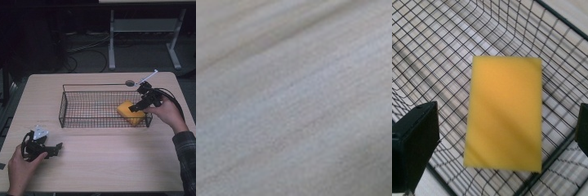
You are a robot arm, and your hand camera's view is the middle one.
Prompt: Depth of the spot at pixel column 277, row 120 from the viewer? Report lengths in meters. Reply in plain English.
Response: The spot at pixel column 277, row 120 lies at roughly 0.163 metres from the camera.

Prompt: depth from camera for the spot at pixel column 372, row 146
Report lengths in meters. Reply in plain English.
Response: The z-distance from the camera to the spot at pixel column 372, row 146 is 0.165 metres.

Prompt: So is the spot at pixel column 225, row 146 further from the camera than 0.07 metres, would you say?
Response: Yes

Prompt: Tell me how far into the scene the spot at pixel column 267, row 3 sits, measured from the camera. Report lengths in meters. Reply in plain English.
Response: From the viewpoint of this photo, the spot at pixel column 267, row 3 is 0.191 metres away.

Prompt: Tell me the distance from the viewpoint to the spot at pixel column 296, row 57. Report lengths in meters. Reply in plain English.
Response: The depth of the spot at pixel column 296, row 57 is 0.179 metres.

